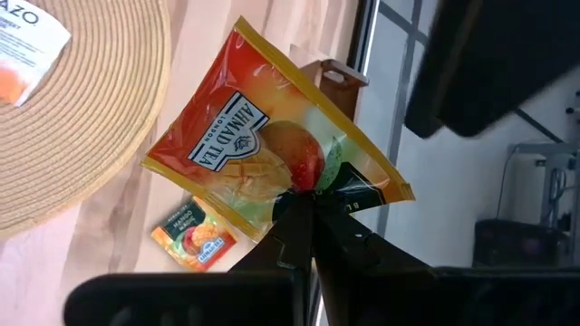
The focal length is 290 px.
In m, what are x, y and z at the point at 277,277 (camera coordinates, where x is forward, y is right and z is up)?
(0.035, -0.001, -0.014)

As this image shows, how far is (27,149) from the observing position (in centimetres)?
24.7

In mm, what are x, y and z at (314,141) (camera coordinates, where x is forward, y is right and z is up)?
(91, 8, 6)

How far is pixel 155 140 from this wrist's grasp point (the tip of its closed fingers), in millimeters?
247

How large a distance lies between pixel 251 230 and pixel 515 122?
10.462 feet

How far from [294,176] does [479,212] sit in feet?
8.736

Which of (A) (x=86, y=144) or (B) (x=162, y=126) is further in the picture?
(B) (x=162, y=126)

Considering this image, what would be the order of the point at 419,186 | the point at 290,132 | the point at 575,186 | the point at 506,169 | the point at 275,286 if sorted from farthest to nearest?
the point at 506,169
the point at 575,186
the point at 419,186
the point at 290,132
the point at 275,286

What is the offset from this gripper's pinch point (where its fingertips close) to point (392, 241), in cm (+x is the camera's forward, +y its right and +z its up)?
(164.8, 61.1, -46.7)

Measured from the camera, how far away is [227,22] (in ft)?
1.120

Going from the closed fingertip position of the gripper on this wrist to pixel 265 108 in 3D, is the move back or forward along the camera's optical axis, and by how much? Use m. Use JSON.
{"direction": "back", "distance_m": 0.023}

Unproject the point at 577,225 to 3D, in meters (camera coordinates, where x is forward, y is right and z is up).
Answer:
(1.979, 1.955, -0.447)

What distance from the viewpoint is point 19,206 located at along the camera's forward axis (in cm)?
24.5

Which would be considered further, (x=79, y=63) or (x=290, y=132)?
(x=79, y=63)

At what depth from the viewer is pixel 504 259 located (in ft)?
6.718

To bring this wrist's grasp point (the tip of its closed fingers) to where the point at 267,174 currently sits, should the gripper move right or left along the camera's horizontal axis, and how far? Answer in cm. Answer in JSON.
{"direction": "left", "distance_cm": 1.8}

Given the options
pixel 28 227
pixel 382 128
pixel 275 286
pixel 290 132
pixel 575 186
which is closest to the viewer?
pixel 275 286

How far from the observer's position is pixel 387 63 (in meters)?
1.714

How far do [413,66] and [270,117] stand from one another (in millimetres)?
2007

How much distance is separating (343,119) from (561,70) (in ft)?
0.158

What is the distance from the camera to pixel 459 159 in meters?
2.130

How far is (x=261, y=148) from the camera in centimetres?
9.5

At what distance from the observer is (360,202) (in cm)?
10.0

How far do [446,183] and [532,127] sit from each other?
1.456 m

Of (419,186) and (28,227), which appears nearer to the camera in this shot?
(28,227)

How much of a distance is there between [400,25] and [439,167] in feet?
3.147

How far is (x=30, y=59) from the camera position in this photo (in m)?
0.243
